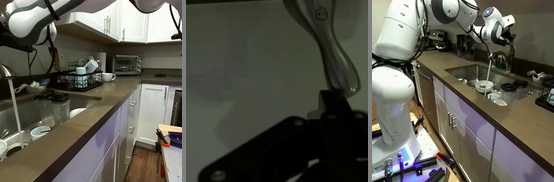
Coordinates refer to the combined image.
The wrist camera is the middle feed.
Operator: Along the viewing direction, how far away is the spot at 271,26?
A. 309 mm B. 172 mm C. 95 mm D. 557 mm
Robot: A.
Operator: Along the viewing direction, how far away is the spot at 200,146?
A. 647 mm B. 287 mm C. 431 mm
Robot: B.
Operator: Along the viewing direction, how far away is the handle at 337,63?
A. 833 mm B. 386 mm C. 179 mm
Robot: C.
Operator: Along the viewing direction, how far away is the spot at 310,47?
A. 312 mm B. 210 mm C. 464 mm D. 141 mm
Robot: A.
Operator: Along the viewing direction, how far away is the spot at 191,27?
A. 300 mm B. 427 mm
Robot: A.
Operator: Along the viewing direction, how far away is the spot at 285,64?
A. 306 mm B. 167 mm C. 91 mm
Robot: A.
